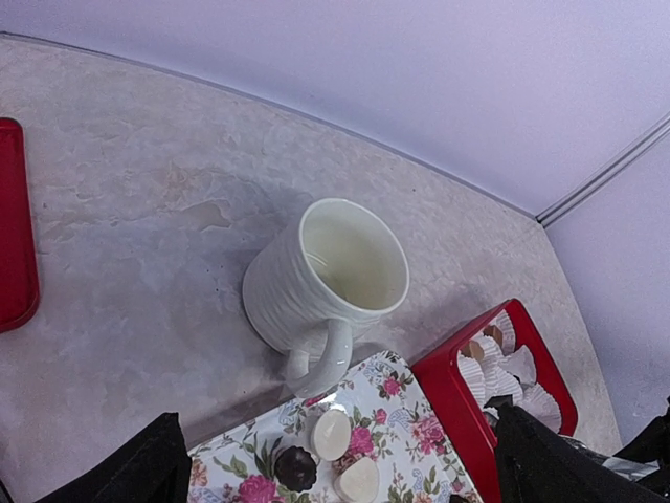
Along the camera's depth axis, how much farther is point (608, 25) than point (494, 409)?
A. 61mm
B. 18mm
C. 113mm
D. 33mm
=> A
Tell me how far into the scene point (543, 157) sits, measured from the camera.
A. 1144mm
B. 1991mm
C. 657mm
=> C
depth of point (132, 456)
A. 33mm
B. 67mm
C. 96mm
D. 47mm
=> B
